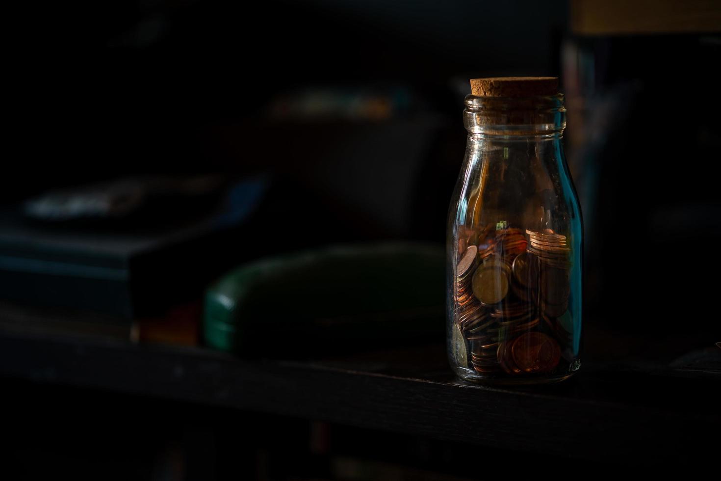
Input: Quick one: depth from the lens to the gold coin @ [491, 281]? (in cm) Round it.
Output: The scene depth at the gold coin @ [491, 281] is 43 cm.
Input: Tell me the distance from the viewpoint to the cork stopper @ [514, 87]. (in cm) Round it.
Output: The cork stopper @ [514, 87] appears at a camera distance of 42 cm.
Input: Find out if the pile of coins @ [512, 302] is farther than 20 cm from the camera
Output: yes
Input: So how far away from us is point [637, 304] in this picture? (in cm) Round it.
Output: The depth of point [637, 304] is 54 cm.
